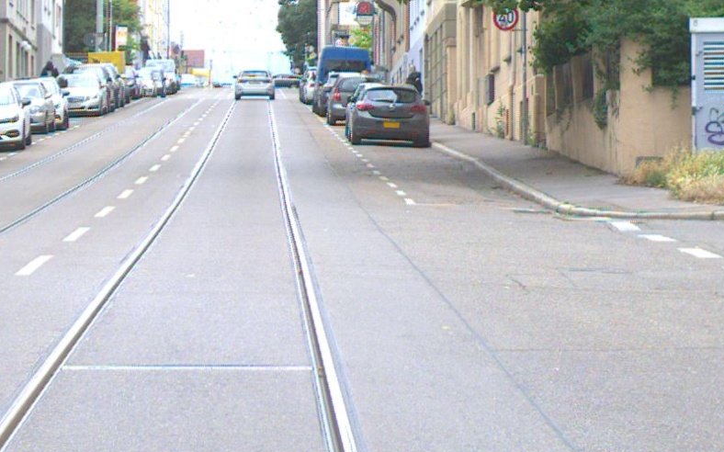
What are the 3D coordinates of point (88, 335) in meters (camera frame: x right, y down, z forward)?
(-1.66, 0.66, 19.10)

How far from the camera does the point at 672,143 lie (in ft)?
160

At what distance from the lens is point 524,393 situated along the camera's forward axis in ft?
52.4

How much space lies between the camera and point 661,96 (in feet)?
160

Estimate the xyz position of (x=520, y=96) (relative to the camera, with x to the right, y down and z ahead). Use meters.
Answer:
(3.79, -3.10, 75.47)

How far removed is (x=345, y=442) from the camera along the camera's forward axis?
13527 mm

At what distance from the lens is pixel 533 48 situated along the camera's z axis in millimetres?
72532

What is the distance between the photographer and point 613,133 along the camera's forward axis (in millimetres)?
53749

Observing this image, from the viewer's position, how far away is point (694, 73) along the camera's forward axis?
159 ft

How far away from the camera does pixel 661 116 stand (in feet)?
161

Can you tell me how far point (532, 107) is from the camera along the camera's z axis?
71.8 metres

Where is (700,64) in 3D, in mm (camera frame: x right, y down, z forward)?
(5235, -2476, 48733)
